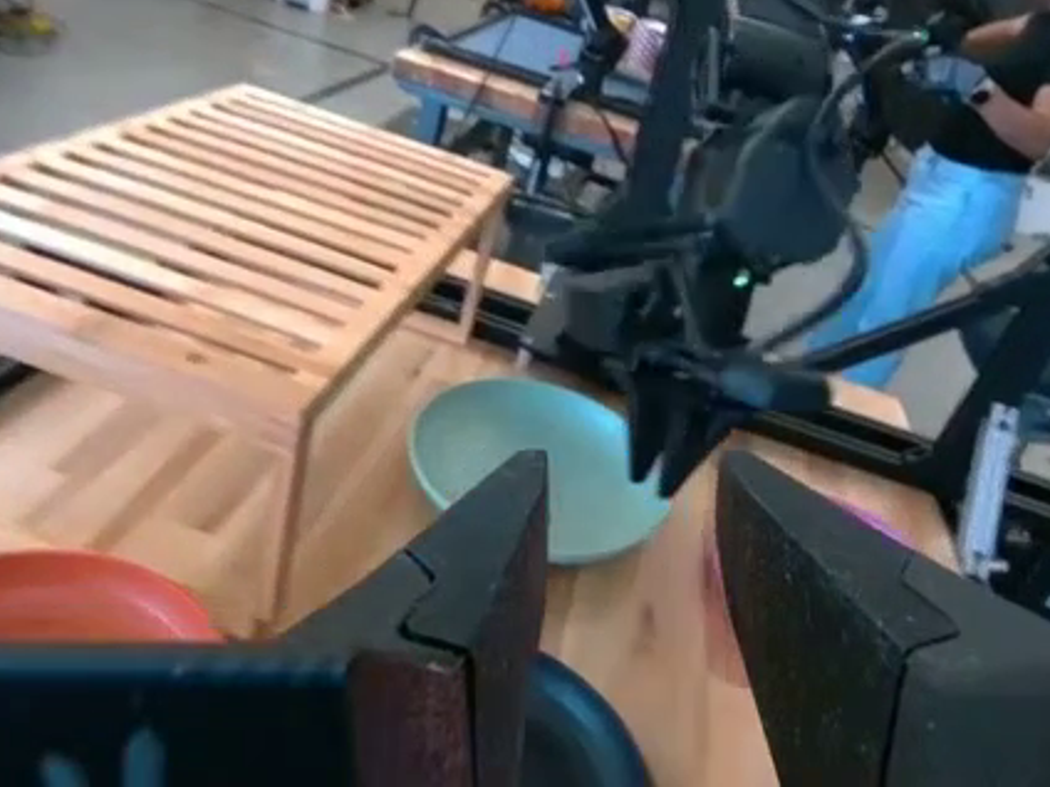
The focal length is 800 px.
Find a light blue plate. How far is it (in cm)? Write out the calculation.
Position in the image: (496, 417)
Edge pixels: (425, 411), (659, 523)
Apparent size = sqrt((659 - 425)^2 + (523 - 411)^2) = 259 px
True size: about 19.6 cm
Depth = focal length * true size / apparent size = 800 * 19.6 / 259 = 60.5 cm
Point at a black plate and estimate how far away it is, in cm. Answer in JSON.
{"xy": [568, 704], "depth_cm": 43.7}
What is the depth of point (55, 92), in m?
3.25
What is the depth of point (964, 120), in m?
2.00
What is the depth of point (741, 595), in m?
0.09
